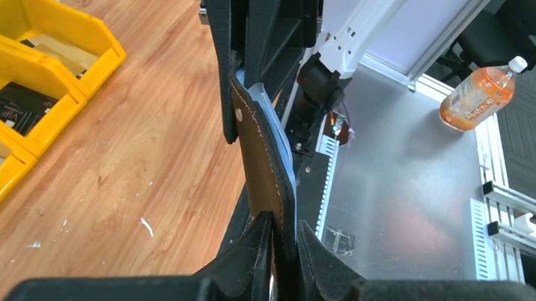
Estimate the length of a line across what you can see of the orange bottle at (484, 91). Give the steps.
True span ~ 10.5 cm
Opposite edges: (471, 74), (499, 110)
Span in pixels = sqrt((499 - 471)**2 + (110 - 74)**2) = 46 px
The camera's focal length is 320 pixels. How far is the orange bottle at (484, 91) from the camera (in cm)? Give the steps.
Distance = focal length * true span / span in pixels = 320 * 10.5 / 46 = 73.0 cm
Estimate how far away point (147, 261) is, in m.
0.453
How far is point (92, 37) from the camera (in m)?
0.543
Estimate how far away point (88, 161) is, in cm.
49.0
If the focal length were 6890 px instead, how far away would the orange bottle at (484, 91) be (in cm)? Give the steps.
Distance = focal length * true span / span in pixels = 6890 * 10.5 / 46 = 1572.7 cm
